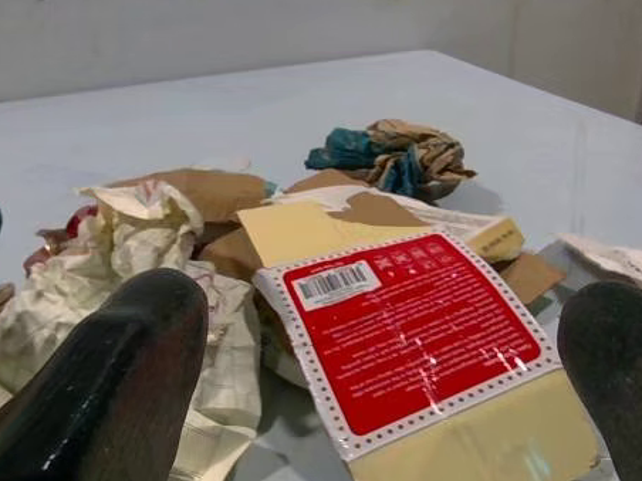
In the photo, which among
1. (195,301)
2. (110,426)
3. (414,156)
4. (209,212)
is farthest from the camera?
(414,156)

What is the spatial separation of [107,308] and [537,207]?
0.34 metres

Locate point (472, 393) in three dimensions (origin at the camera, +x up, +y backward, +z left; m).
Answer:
(-0.052, -0.195, -0.052)

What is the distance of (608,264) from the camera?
278 millimetres

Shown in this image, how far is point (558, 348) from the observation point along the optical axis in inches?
4.09

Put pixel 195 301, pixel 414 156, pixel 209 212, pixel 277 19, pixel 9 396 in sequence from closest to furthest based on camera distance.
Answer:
pixel 195 301 → pixel 9 396 → pixel 209 212 → pixel 414 156 → pixel 277 19

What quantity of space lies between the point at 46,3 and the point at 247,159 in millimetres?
485

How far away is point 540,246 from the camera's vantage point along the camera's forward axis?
0.33 m

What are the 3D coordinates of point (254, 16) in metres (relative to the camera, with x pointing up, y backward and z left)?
(0.327, -0.852, 0.096)

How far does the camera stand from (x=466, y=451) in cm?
18.5

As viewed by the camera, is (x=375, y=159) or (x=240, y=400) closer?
(x=240, y=400)

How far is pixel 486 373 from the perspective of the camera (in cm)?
19.9

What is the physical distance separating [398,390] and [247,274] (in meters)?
0.09

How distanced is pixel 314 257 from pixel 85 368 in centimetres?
18.3

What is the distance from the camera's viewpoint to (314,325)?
0.720ft

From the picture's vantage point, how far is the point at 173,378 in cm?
8.6

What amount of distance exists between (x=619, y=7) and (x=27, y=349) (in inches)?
41.71

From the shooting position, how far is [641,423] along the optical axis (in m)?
0.08

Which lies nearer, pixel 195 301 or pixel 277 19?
pixel 195 301

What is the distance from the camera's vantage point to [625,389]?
8.2cm

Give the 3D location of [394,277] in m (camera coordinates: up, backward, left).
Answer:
(-0.015, -0.235, -0.030)

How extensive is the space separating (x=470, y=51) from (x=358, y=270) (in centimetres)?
78.8

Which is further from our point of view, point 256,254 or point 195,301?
point 256,254
